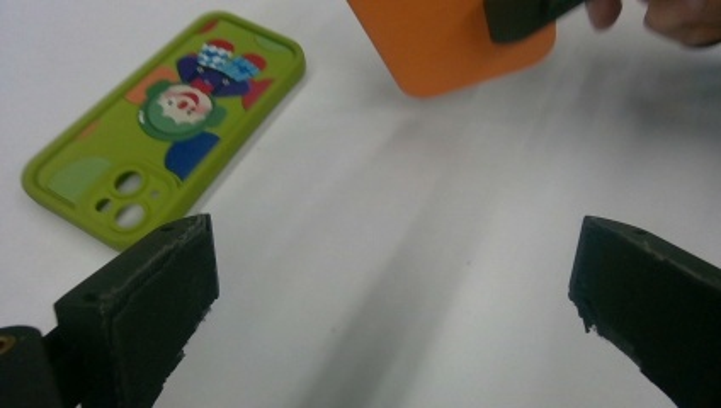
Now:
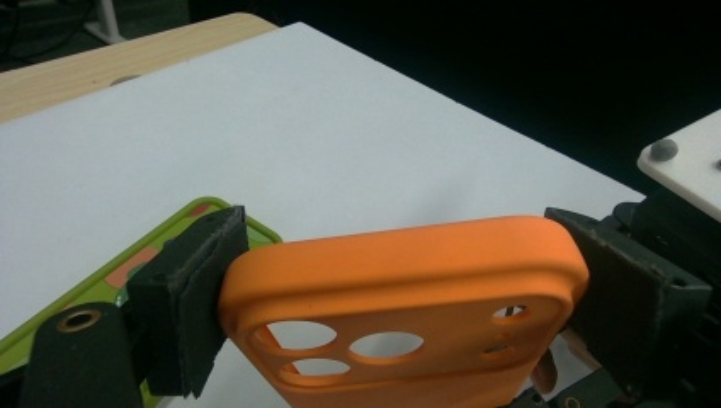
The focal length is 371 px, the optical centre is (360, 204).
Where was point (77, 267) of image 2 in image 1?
[99, 94]
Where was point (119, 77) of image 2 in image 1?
out of view
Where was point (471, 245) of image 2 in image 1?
moved
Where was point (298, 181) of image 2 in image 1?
out of view
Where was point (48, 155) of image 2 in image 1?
out of view
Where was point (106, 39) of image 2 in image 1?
out of view
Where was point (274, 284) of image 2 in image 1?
moved
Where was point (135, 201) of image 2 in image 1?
[142, 29]
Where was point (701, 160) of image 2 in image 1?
out of view
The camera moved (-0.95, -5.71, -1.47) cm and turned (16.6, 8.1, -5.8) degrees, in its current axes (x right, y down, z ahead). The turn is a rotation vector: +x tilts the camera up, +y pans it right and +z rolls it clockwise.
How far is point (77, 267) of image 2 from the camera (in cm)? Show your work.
Match in image 1: (99, 94)
Lens distortion: small
Corrected for the turn = (99, 94) rotated by (-16.6, -8.1, 5.8) degrees = (38, 169)
Shift in y = 169 - 267 = -98 px
Pixels from centre = 169 - 204 = -35 px
Depth = (focal length × move down - pixels from centre × move ahead) / shift = (371 × (-5.71) - (-35) × (-1.47)) / (-98) = (-2118.41 - 51.45) / (-98) = -2169.86 / (-98) = 22.1 cm
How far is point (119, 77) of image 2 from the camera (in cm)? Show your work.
Match in image 1: out of view, so can't triangulate
Depth by eye ≈ 37.7 cm
